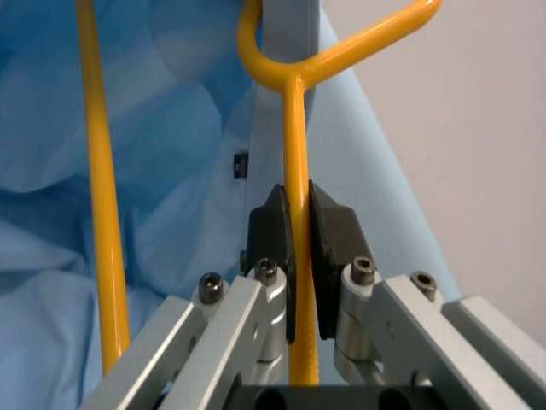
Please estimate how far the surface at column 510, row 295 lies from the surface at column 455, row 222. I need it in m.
0.124 m

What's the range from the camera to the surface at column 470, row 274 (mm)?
Roughly 477 mm from the viewpoint.

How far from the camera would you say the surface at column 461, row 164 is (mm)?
Close to 468 mm.

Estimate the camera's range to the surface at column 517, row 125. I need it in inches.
Estimated at 17.3 in.

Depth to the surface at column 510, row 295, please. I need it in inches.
The camera is 18.1 in from the surface at column 510, row 295.

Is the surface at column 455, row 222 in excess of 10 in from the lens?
Yep.

